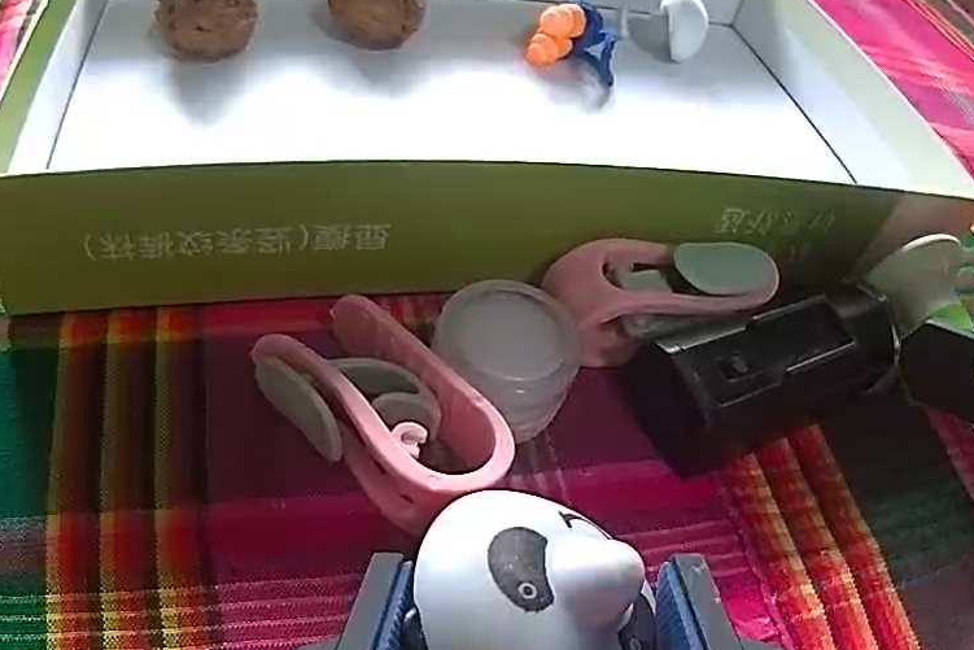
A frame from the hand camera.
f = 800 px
Q1. Estimate the camera's range to the black block. (Unit: cm)
A1. 15.1 cm

Q2. I'm about to grab the black block. How wide is it in cm?
A2. 2.5 cm

Q3. Checking: how far is the shallow green box from my camera right now in cm?
A3. 15.2 cm

Q4. Please determine how far apart the shallow green box at (406, 240) and the white knob at (678, 20) are. (Unit: cm)
A4. 14.9 cm

